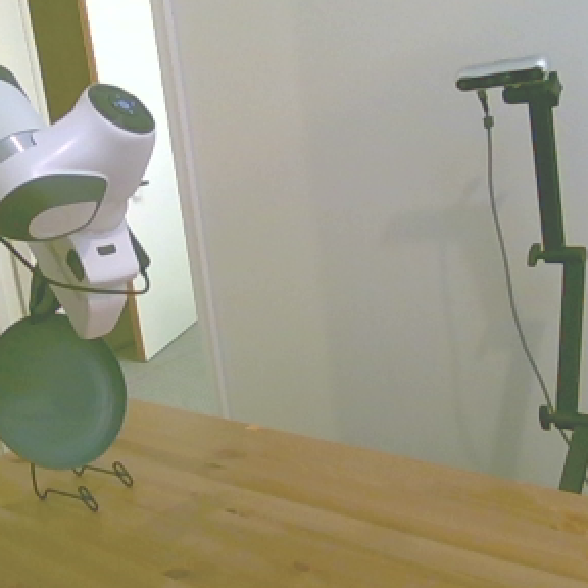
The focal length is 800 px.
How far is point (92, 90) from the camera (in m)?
0.725
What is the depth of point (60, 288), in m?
0.876
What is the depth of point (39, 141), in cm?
69.8
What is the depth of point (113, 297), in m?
0.837
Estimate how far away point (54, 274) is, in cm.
88.0
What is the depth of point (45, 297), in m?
0.924
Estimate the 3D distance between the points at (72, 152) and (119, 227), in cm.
14.4
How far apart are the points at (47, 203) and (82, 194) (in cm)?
3.5
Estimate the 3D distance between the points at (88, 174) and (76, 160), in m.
0.019
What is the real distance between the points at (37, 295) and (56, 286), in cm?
6.8
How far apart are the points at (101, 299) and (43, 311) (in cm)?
14.9
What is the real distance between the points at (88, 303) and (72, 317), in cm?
5.7
